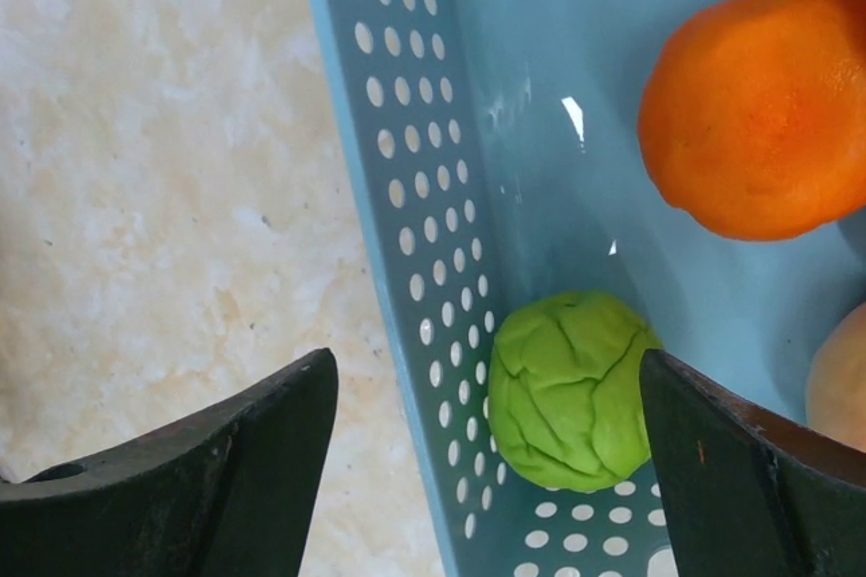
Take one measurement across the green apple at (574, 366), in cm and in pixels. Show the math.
Actual span: about 6.5 cm
Endpoints: (561, 489), (583, 291)
Apparent span = sqrt((583 - 561)^2 + (489 - 291)^2) = 199 px
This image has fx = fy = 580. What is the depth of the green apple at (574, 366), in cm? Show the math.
Distance = focal length * actual span / apparent span = 580 * 6.5 / 199 = 18.9 cm
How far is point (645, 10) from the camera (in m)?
0.200
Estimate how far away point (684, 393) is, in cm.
11.4
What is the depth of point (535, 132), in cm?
22.4
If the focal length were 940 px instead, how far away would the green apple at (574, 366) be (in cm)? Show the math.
Distance = focal length * actual span / apparent span = 940 * 6.5 / 199 = 30.7 cm
